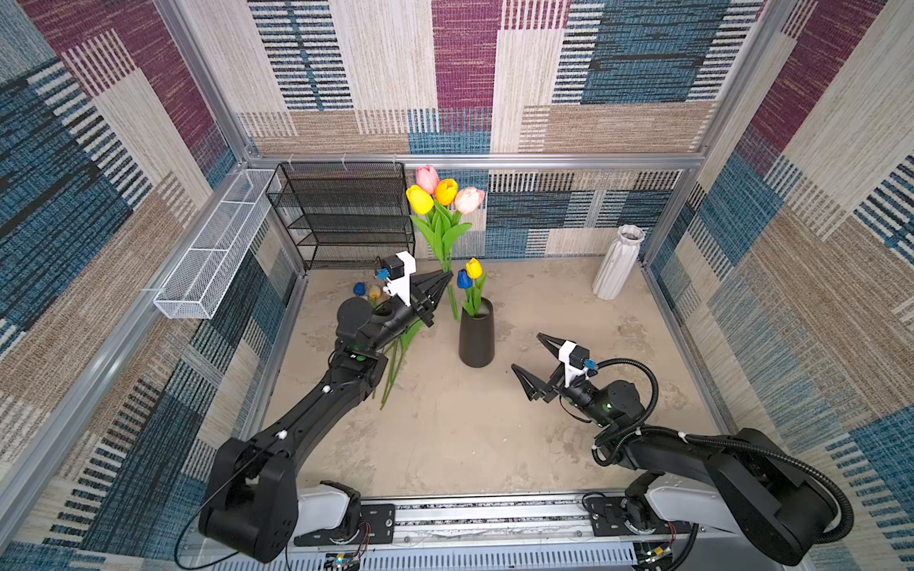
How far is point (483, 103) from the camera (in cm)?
87.3
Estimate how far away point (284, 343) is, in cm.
105.6
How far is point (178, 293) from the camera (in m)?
0.69
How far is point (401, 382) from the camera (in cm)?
95.8
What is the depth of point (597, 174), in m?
1.05
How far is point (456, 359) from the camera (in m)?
0.99
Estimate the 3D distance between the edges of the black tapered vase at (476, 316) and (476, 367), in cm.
17.0
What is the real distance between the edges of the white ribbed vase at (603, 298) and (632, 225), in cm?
23.6
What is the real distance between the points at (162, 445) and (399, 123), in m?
0.85
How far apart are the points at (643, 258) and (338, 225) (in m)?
1.04
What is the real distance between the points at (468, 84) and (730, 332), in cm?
88.2
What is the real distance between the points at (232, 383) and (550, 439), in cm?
78.7
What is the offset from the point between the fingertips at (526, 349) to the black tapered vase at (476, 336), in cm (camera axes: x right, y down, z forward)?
-9.8, -1.0, 15.4
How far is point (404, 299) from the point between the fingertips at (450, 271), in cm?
11.1
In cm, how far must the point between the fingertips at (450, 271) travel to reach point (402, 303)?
11.2
